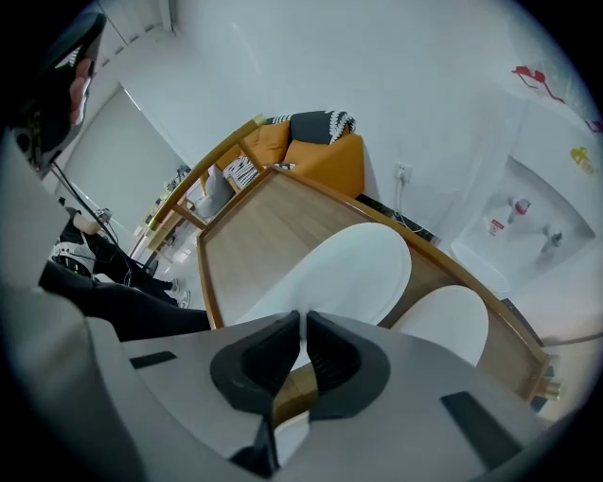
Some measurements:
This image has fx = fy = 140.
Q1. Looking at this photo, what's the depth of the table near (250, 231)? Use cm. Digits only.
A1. 28.1

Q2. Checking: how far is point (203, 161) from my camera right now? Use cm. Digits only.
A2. 27.8

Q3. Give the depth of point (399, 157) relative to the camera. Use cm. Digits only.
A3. 52.4

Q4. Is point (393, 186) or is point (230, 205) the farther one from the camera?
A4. point (393, 186)

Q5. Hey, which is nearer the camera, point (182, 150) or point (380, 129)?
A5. point (380, 129)

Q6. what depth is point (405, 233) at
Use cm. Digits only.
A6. 14.3

